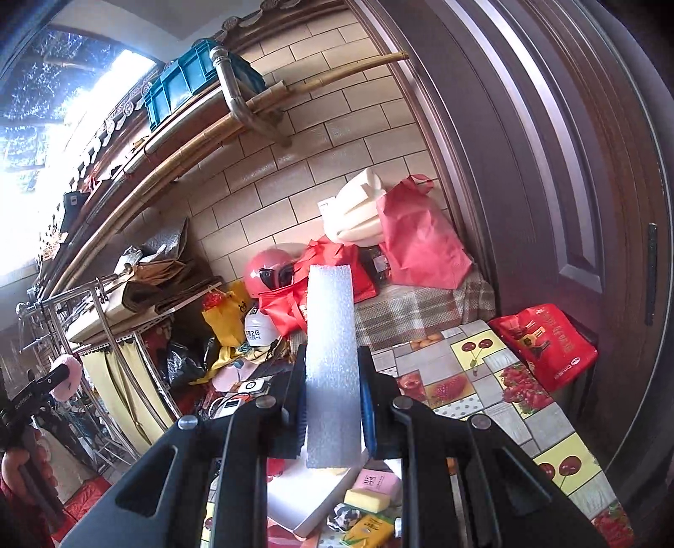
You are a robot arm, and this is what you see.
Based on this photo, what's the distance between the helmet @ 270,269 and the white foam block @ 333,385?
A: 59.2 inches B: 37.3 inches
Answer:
B
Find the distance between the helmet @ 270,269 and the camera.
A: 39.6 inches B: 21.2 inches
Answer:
A
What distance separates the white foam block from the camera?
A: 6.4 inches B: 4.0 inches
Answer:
B
